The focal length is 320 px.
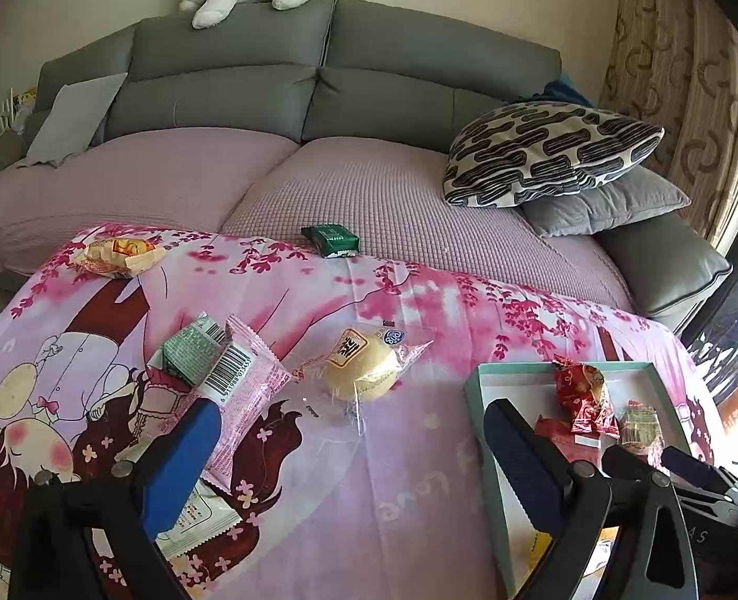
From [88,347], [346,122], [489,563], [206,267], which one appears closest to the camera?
[489,563]

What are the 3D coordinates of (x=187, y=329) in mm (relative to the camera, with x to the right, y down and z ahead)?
(-143, 22, 224)

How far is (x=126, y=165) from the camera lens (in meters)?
0.532

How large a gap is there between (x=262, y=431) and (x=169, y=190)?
0.490 m

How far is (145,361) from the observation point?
215 mm

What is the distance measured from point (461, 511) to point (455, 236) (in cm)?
36.3

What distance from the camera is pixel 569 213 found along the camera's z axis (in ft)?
1.539

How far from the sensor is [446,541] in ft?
0.542

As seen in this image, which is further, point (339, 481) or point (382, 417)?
point (382, 417)

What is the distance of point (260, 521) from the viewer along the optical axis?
158 millimetres

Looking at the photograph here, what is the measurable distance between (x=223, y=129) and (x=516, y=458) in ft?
3.141

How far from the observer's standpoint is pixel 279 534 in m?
0.154

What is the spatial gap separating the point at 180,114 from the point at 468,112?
850 mm

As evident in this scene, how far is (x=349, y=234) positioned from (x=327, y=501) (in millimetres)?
284

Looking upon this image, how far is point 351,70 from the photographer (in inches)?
30.34

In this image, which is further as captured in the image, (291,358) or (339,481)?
(291,358)

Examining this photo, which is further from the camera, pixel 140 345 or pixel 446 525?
pixel 140 345

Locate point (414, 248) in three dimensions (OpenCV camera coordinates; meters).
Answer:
(0.063, -0.071, 0.430)

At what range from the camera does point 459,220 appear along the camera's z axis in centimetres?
47.1

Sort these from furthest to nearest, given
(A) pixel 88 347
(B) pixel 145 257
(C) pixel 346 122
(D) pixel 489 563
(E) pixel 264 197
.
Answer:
(C) pixel 346 122, (E) pixel 264 197, (B) pixel 145 257, (A) pixel 88 347, (D) pixel 489 563

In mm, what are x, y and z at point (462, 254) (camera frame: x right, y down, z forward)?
(132, -63, 433)

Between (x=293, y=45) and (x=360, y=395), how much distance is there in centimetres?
101.4

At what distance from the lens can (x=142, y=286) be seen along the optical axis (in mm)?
273
